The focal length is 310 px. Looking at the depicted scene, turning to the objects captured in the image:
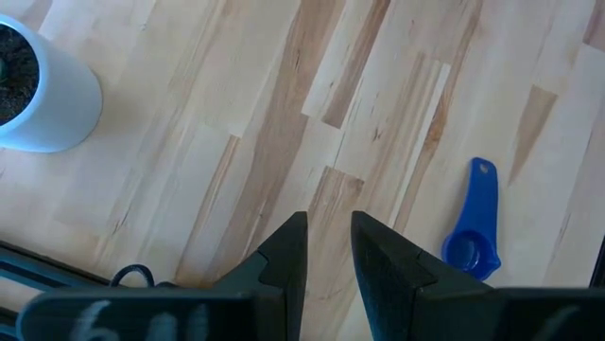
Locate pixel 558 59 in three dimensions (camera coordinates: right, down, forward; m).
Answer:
(0.287, -0.129, 0.343)

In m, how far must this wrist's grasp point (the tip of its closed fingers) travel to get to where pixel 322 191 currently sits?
0.20

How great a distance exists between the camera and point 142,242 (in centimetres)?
29.5

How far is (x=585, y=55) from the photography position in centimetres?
34.6

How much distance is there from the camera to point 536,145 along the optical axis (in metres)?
0.34

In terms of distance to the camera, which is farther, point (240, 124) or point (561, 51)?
point (561, 51)

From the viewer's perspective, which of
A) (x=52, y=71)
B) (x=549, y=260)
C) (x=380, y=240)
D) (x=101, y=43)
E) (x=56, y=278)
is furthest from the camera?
(x=549, y=260)

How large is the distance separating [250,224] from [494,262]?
244 mm

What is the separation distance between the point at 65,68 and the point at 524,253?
47.4 centimetres

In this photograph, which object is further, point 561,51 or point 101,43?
point 561,51

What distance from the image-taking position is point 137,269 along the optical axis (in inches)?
10.55

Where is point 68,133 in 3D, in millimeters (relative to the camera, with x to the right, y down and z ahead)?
(-210, -36, 270)

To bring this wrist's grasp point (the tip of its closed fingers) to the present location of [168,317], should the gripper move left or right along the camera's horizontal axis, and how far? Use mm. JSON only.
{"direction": "left", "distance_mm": 26}

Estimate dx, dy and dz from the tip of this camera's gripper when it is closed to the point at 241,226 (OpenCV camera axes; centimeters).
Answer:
(-7.2, 3.4, 19.4)

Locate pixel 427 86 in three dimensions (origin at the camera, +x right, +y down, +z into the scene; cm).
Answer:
(13.2, -9.3, 32.7)

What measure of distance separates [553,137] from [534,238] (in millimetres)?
113

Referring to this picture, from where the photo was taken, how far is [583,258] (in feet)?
1.09

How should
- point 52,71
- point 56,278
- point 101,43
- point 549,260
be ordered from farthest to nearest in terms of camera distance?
point 549,260, point 101,43, point 56,278, point 52,71

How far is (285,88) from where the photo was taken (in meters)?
0.31

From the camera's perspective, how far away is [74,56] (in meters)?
0.30

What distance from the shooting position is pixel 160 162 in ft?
0.98

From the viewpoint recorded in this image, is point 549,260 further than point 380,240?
Yes

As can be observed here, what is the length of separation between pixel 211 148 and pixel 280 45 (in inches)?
5.00

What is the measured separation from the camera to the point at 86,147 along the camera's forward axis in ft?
0.97

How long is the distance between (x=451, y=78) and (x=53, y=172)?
0.42 metres

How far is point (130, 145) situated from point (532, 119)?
426mm

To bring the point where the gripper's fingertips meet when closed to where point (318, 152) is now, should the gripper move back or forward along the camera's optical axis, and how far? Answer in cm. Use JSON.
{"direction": "forward", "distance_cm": 20.4}
